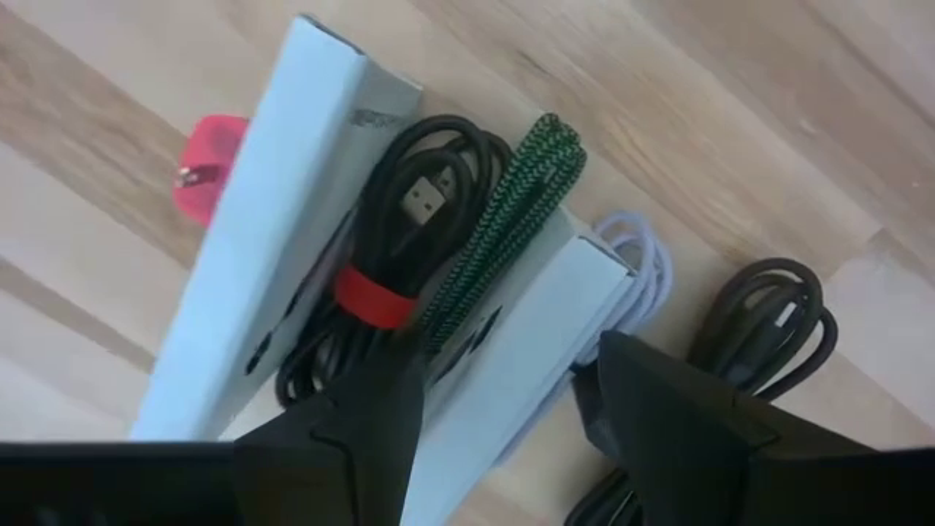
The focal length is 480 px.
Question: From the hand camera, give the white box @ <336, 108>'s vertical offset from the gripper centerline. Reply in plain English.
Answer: In the wrist view, the vertical jog that puts the tool tip in line with the white box @ <336, 108> is 0.052 metres up.

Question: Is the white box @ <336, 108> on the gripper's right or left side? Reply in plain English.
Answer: Measured against the claw, the white box @ <336, 108> lies left.

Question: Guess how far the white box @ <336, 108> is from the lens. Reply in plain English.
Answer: The white box @ <336, 108> appears at a camera distance of 0.088 metres.

